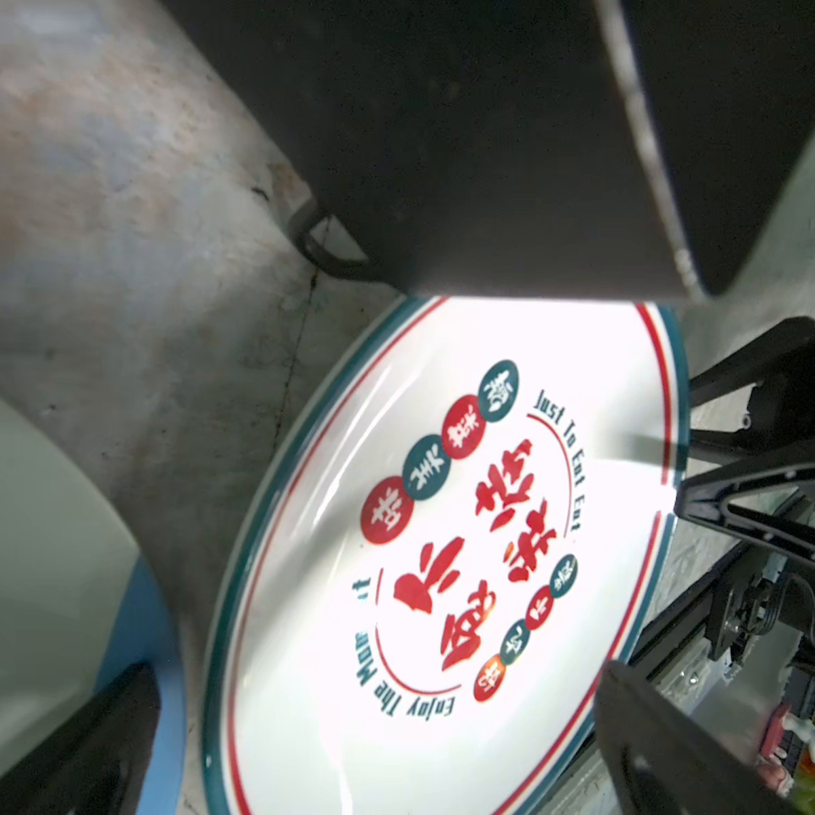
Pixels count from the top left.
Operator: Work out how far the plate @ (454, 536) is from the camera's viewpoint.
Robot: 0.142 m.
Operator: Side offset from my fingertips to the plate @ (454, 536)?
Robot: 0.024 m to the right.
